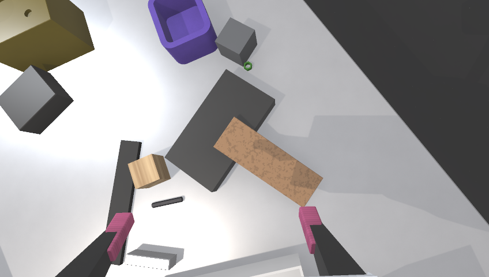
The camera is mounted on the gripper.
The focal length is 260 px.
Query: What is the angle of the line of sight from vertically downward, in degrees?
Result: 11°.
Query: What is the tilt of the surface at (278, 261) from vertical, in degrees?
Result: 0°.
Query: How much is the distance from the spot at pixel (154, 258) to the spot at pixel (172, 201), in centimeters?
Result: 6.3 cm.
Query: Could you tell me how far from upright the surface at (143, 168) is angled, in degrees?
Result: 90°.
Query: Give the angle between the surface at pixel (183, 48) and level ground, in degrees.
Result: 90°.
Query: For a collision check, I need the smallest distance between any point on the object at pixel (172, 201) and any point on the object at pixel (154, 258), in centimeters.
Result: 5.0 cm.
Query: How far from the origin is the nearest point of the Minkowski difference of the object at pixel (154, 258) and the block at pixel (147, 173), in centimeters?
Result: 7.2 cm.
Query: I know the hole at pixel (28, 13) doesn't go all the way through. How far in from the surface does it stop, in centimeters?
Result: 0.4 cm.
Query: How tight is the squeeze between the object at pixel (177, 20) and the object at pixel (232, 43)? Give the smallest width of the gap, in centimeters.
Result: 0.9 cm.
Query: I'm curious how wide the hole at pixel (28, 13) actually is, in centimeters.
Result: 1.0 cm.
